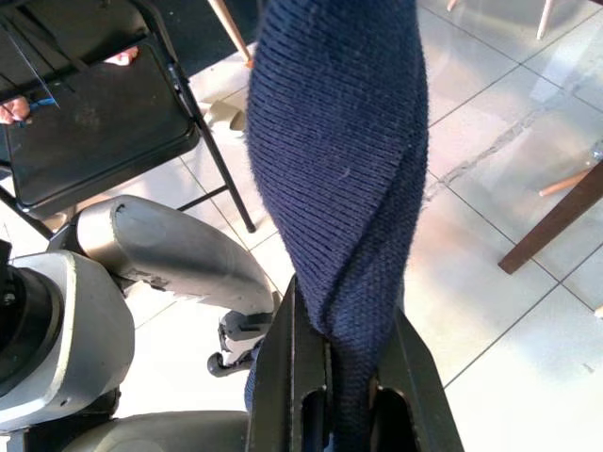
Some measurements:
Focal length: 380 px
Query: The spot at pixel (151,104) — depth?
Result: The camera is 830 mm from the spot at pixel (151,104).
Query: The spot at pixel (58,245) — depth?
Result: The camera is 323 mm from the spot at pixel (58,245).
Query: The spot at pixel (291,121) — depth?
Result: The camera is 63 mm from the spot at pixel (291,121).
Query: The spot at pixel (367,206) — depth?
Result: The camera is 62 mm from the spot at pixel (367,206).
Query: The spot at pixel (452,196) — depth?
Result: The camera is 1172 mm from the spot at pixel (452,196).
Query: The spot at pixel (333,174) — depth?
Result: The camera is 62 mm from the spot at pixel (333,174).
